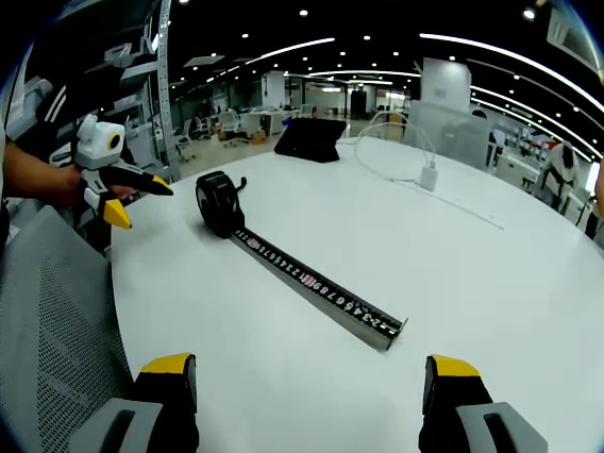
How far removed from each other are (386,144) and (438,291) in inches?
32.63

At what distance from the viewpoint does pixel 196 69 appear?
427.6 cm

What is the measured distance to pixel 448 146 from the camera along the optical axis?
943 mm

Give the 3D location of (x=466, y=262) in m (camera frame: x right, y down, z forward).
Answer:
(0.224, 0.044, 0.245)

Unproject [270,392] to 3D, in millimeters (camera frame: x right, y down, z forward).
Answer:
(-25, 122, 132)

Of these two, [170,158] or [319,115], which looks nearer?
[170,158]

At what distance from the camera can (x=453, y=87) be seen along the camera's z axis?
3.590m

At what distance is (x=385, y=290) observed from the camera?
0.216m

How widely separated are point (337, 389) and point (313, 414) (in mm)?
27

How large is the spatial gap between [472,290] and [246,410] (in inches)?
10.41

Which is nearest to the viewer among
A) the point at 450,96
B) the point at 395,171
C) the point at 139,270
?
the point at 139,270

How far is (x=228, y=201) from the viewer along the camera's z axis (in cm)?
29.1

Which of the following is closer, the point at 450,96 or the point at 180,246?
the point at 180,246

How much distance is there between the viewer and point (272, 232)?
0.313 m

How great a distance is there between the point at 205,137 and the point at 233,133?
2.754 ft

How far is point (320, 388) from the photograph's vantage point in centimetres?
13.5

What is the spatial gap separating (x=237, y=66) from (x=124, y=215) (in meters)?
6.386

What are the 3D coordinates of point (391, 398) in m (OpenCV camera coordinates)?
(0.066, 0.127, 0.122)

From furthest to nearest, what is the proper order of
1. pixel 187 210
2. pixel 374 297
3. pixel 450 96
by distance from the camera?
1. pixel 450 96
2. pixel 187 210
3. pixel 374 297

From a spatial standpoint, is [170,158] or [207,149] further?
[207,149]

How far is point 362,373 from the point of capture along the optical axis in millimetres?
143

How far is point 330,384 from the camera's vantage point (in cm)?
13.8

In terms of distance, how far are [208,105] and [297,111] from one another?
236.0cm
